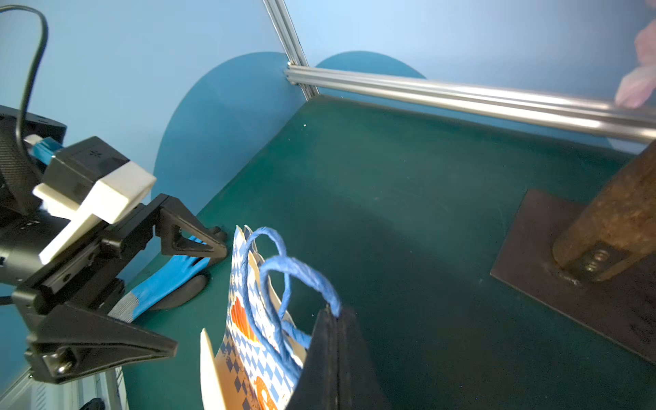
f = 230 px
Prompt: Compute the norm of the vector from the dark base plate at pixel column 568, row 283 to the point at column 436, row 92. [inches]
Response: 12.8 inches

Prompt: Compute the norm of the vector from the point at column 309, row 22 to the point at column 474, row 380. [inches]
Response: 27.4 inches

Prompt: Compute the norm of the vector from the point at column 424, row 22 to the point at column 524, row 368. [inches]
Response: 18.6 inches

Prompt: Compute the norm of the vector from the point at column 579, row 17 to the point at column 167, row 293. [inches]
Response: 28.3 inches

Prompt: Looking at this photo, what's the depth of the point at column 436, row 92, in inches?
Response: 16.8 inches

